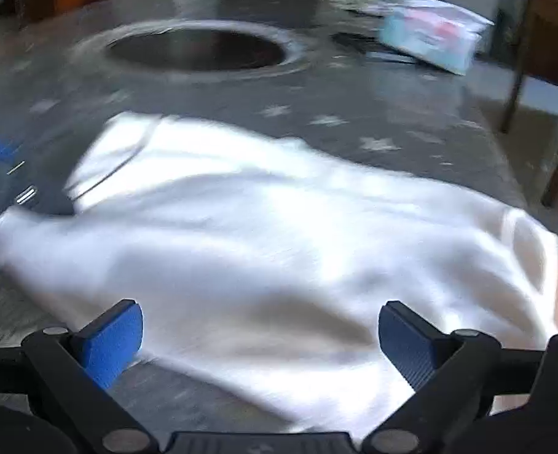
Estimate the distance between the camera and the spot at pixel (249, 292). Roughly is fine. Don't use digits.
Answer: seventeen centimetres
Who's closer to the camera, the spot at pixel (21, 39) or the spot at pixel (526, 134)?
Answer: the spot at pixel (21, 39)
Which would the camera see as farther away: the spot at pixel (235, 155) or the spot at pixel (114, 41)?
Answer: the spot at pixel (114, 41)
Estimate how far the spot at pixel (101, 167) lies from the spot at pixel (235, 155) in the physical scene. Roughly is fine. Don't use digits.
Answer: eight centimetres
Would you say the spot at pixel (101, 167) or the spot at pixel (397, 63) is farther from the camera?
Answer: the spot at pixel (397, 63)
